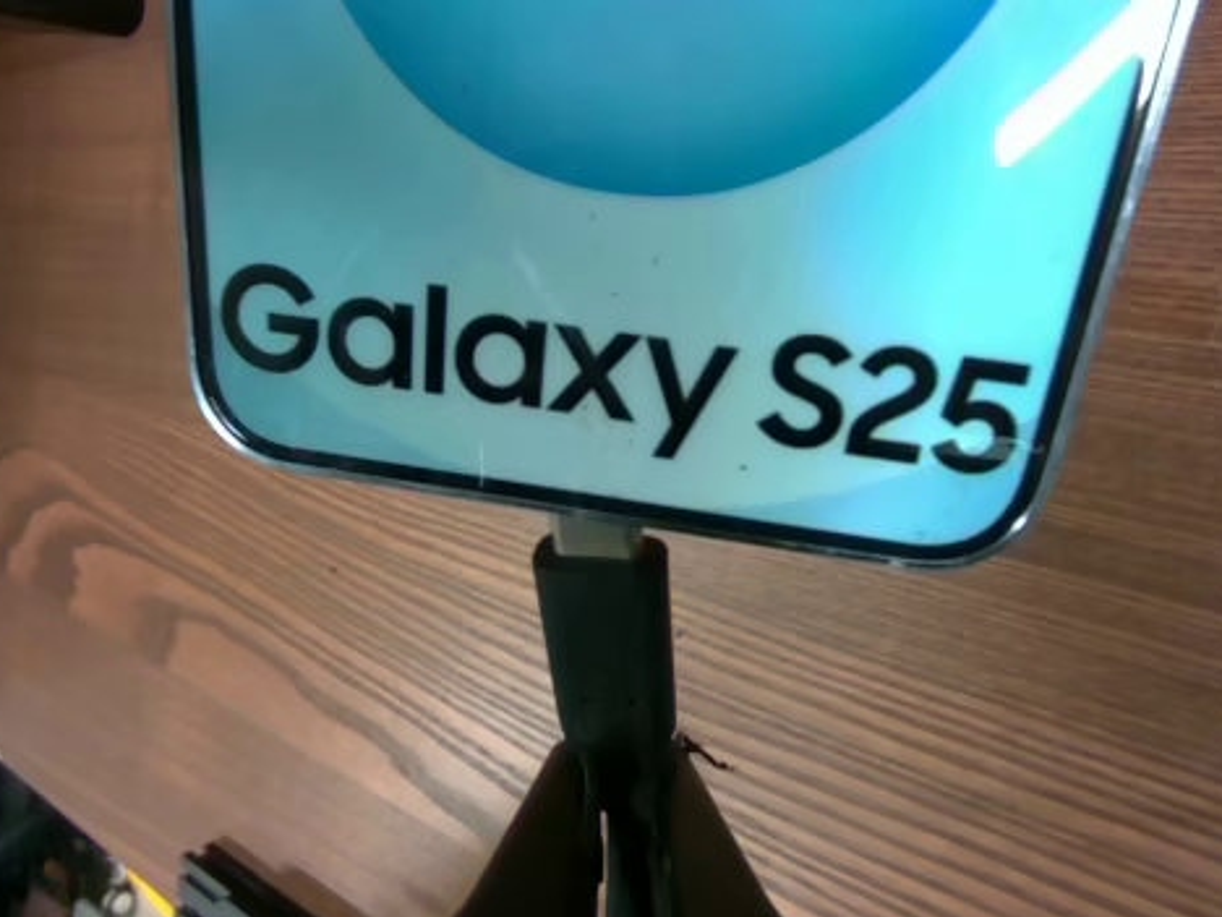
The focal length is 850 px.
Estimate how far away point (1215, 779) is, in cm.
23.8
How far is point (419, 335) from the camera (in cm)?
6.6
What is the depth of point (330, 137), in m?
0.062
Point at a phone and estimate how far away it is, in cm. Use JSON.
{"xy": [656, 259], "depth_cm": 6.2}
